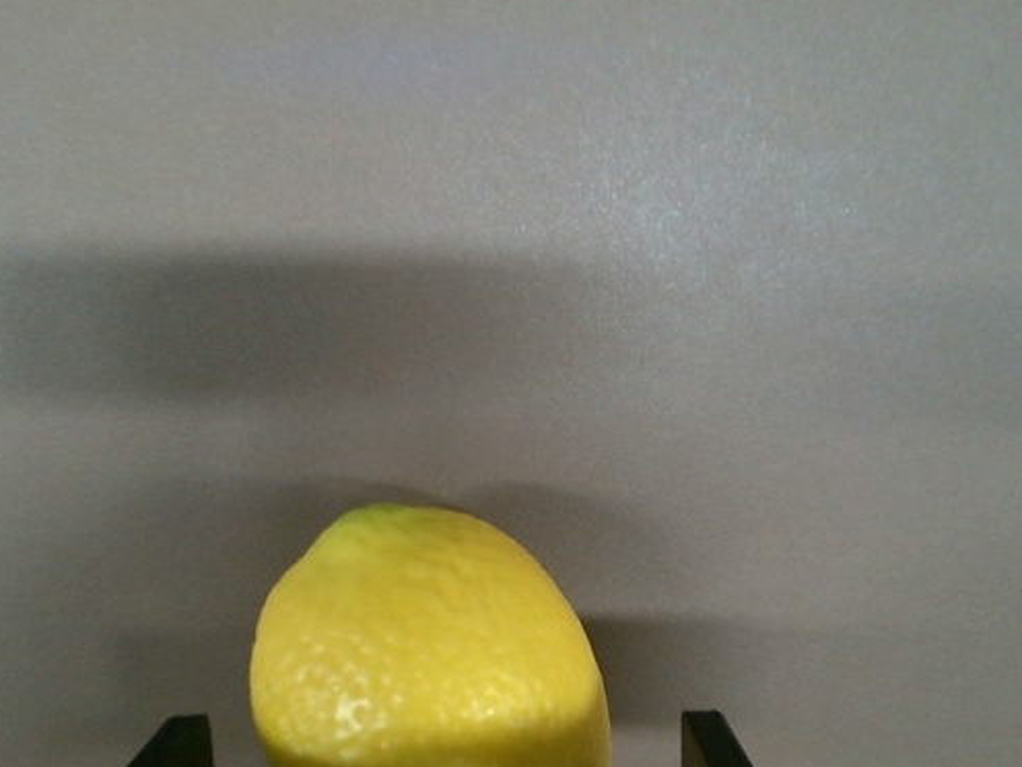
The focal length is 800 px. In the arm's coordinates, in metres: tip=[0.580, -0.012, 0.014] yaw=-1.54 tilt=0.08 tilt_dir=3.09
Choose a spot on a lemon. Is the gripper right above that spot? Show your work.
Lemon: pixel (431, 712)
Where the gripper would land: (449, 724)
Gap right in the picture ≈ 0.000 m
Gap up in the picture ≈ 0.024 m
Picture right, in the arm's axes = (cos(yaw), sin(yaw)) = (cos(-1.54), sin(-1.54)) = (0.031, -1.000)
Picture up, in the arm's axes = (-sin(yaw), cos(yaw)) = (1.000, 0.031)
Move = gap right · picture right + gap up · picture up = 0.000 · (0.031, -1.000) + 0.024 · (1.000, 0.031) = (0.024, 0.001) m
New position = tip + move = (0.580, -0.012) + (0.024, 0.001) = (0.604, -0.011) m
Length of the move = √(0.024² + 0.001²) = 0.024 m
Lined up (within 0.02 m)? 0.024 ≥ 0.02, so no
